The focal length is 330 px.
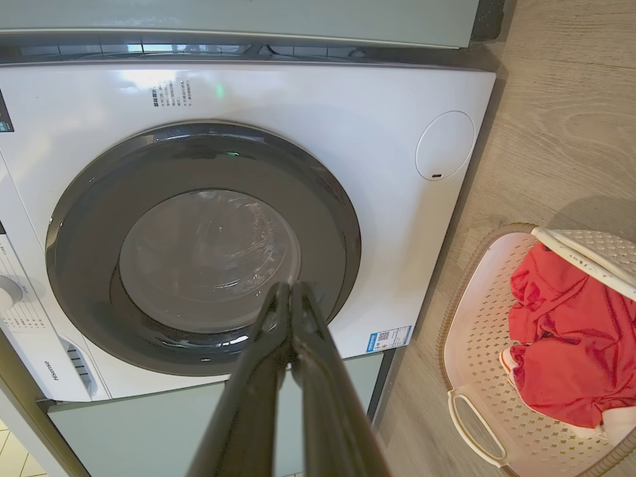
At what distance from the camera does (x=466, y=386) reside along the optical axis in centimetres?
51.1

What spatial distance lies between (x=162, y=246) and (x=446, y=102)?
1.667 feet

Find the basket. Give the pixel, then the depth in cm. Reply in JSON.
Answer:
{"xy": [477, 345], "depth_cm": 52.9}

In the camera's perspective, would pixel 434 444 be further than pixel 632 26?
Yes

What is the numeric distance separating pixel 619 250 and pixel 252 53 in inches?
18.95

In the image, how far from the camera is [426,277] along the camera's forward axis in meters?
0.723

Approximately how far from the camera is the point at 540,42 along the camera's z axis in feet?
1.621

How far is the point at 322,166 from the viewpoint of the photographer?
1.544 ft

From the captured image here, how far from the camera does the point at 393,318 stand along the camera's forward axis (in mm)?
764

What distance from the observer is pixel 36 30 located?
1.094ft

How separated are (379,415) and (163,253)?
91.5cm

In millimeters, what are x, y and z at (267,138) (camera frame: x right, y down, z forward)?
(-67, -132, 427)

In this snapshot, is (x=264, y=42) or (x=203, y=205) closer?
(x=264, y=42)

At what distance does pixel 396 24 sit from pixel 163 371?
0.689m

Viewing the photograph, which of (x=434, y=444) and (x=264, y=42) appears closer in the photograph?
(x=264, y=42)

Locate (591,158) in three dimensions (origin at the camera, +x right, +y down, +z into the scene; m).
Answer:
(0.353, -0.104, 0.445)

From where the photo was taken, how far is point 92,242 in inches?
17.54

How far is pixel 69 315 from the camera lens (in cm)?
47.3
